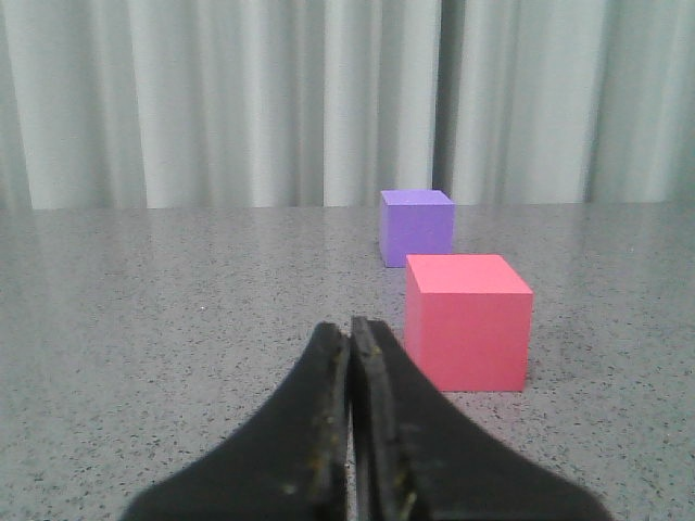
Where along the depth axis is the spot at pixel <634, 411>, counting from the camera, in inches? It's about 11 inches away.
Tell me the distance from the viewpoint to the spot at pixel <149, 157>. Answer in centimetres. About 68 centimetres from the camera.
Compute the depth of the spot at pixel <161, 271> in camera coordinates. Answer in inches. Roughly 19 inches from the viewpoint.
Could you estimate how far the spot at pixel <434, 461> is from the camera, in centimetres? 7 centimetres.
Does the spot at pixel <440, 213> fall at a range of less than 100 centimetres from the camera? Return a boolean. True
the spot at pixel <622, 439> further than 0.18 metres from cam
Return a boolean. True
